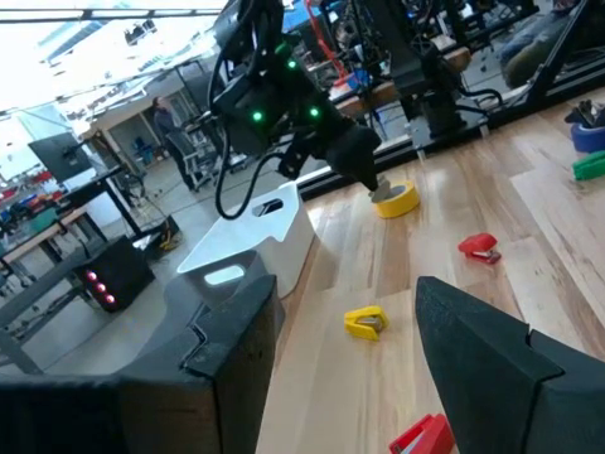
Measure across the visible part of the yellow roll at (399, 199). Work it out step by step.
Actual size ≈ 6.1 cm
Edges: (377, 213), (415, 190)
Size in the image = √((415 - 377)² + (213 - 190)²) = 44 px
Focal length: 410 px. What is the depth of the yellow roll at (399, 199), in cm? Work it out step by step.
Depth = focal length × actual size / size in the image = 410 × 6.1 / 44 = 56.8 cm
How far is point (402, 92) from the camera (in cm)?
66.7
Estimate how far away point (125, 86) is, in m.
4.768
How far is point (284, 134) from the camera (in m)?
0.490
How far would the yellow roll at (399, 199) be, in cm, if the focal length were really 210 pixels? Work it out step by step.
Depth = focal length × actual size / size in the image = 210 × 6.1 / 44 = 29.1 cm
